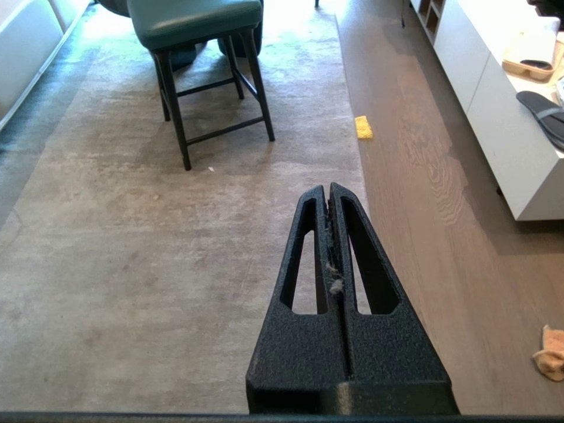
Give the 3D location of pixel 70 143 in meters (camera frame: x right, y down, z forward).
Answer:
(-0.985, -0.319, 1.812)

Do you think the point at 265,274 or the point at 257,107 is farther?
the point at 257,107

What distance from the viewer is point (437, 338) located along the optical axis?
1.147 metres

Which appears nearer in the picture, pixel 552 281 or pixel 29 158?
pixel 552 281

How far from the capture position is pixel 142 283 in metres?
1.322

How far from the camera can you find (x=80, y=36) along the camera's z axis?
8.051 ft

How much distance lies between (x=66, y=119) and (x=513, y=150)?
197.5cm

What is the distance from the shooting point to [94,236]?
1461mm

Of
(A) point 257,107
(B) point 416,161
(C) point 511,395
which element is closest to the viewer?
(C) point 511,395

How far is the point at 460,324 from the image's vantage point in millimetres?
1168

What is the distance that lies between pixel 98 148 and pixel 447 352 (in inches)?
64.56

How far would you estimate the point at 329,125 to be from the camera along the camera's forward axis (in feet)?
5.882

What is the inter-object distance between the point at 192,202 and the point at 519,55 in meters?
1.290

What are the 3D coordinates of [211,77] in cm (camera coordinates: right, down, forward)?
(-38.1, -72.7, 209.6)

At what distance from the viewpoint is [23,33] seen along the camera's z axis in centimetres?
185.5

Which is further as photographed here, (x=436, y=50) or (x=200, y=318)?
(x=436, y=50)

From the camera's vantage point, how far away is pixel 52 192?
5.300 ft

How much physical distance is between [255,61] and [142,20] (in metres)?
0.418

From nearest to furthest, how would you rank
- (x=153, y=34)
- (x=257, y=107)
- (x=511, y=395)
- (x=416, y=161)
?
(x=511, y=395) → (x=153, y=34) → (x=416, y=161) → (x=257, y=107)

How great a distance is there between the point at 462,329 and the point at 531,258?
1.303 ft

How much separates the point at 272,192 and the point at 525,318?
982mm

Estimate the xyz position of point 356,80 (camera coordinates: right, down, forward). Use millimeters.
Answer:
(398, -700, 2035)

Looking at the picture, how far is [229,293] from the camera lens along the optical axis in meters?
1.279
